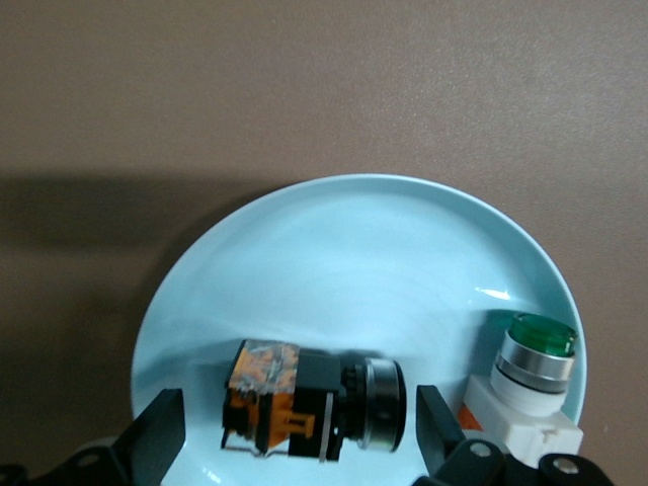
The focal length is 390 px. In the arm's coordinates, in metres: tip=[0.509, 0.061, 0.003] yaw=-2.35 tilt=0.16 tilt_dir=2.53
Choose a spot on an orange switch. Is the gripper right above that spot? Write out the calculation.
Orange switch: at (314, 403)
Spot straight below the gripper: (302, 395)
Offset right in the image ≈ 0.005 m
Offset up in the image ≈ 0.012 m (measured in the arm's xy plane; from this camera angle, the point appears below the landing spot)
Image right, in the arm's axes = (cos(yaw), sin(yaw)) = (cos(-2.35), sin(-2.35)) = (-0.703, -0.711)
Image up, in the arm's axes = (-sin(yaw), cos(yaw)) = (0.711, -0.703)
Move = offset right × image right + offset up × image up = 0.005 × (-0.703, -0.711) + 0.012 × (0.711, -0.703) = (0.005, -0.012) m
Target = tip + move = (0.509, 0.061) + (0.005, -0.012) = (0.514, 0.049) m
Length of the move = √(0.005² + (-0.012)²) = 0.013 m
Lined up (within 0.02 m)? 0.013 < 0.02, so yes
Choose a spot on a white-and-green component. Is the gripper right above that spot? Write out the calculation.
White-and-green component: at (527, 380)
Spot straight below the gripper: (302, 395)
Offset right in the image ≈ 0.086 m
Offset up in the image ≈ 0.012 m
Image right, in the arm's axes = (cos(yaw), sin(yaw)) = (cos(-2.35), sin(-2.35)) = (-0.703, -0.711)
Image up, in the arm's axes = (-sin(yaw), cos(yaw)) = (0.711, -0.703)
Move = offset right × image right + offset up × image up = 0.086 × (-0.703, -0.711) + 0.012 × (0.711, -0.703) = (-0.052, -0.070) m
Target = tip + move = (0.509, 0.061) + (-0.052, -0.070) = (0.457, -0.009) m
Length of the move = √((-0.052)² + (-0.070)²) = 0.087 m
Lined up (within 0.02 m)? 0.087 ≥ 0.02, so no
